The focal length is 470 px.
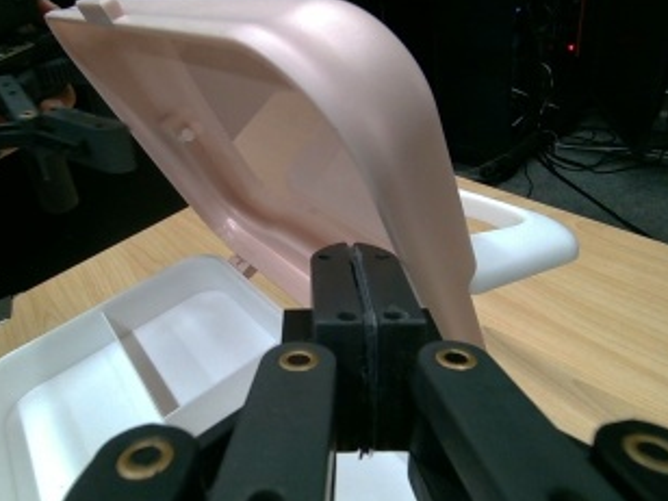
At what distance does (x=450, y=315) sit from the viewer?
4.88 inches

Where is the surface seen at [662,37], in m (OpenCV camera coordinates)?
(1.005, -0.653, 1.485)

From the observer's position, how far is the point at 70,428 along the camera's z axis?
24.5 cm

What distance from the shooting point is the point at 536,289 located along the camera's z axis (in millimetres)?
415

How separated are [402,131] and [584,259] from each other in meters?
0.407

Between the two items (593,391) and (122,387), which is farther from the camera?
(593,391)

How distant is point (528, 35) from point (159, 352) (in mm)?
1784

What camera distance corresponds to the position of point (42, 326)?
1.618 ft

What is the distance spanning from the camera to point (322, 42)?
0.086 metres

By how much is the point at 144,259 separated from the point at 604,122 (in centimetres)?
201.2

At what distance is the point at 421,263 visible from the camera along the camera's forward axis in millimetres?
103

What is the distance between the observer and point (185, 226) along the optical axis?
23.98 inches

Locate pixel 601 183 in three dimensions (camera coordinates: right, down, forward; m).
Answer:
(0.918, -0.232, 1.659)

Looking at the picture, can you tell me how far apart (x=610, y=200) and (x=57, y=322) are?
1626 millimetres

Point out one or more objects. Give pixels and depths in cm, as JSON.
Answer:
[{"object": "divided tray", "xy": [72, 358], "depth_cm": 27.9}]

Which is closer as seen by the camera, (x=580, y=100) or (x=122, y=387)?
(x=122, y=387)

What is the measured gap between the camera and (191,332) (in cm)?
28.9

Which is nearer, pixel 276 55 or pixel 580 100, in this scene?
pixel 276 55
